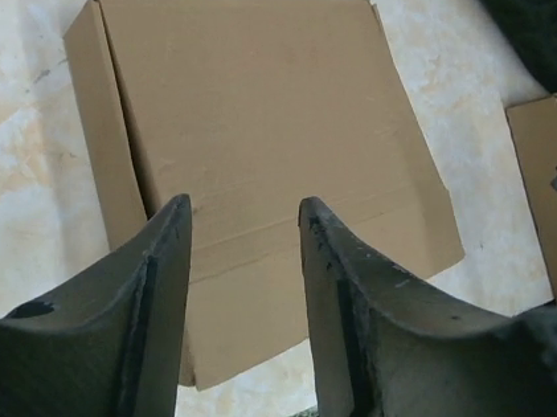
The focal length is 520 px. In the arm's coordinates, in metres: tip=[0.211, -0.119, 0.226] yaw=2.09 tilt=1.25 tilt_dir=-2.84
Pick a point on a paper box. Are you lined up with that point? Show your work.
Paper box: pixel (252, 105)
Spot straight below the gripper: (66, 262)
Error right in the image ≈ 0.092 m
Error up in the image ≈ 0.102 m
Image right, in the arm's axes = (cos(yaw), sin(yaw)) = (cos(2.09), sin(2.09)) = (-0.496, 0.868)
Image up, in the arm's axes = (-sin(yaw), cos(yaw)) = (-0.868, -0.496)
Move = error right × image right + error up × image up = 0.092 × (-0.496, 0.868) + 0.102 × (-0.868, -0.496) = (-0.134, 0.029) m
Goal = tip + move = (0.211, -0.119) + (-0.134, 0.029) = (0.077, -0.090) m
Distance to move = √((-0.134)² + 0.029²) = 0.137 m
Lined up (within 0.02 m)? 0.137 ≥ 0.02, so no
